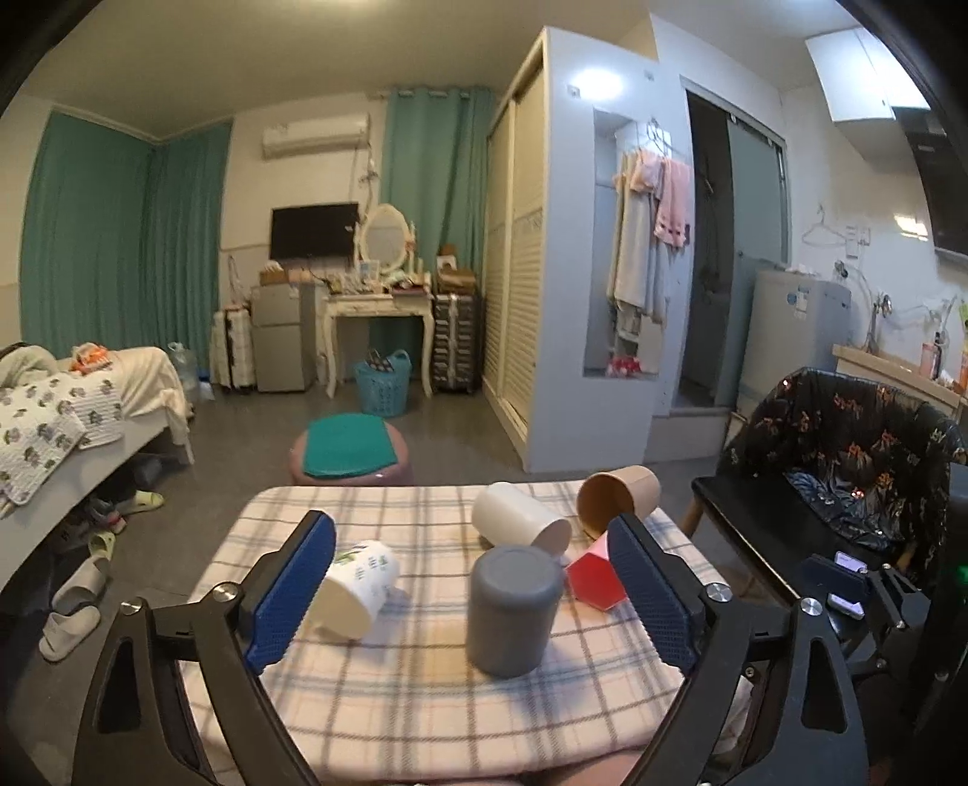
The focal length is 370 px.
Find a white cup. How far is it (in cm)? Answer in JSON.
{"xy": [509, 517], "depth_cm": 37.5}
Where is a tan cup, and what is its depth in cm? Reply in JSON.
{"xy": [630, 490], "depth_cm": 38.6}
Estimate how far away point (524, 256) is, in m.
1.699
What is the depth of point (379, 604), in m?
0.280
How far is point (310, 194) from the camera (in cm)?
237.2
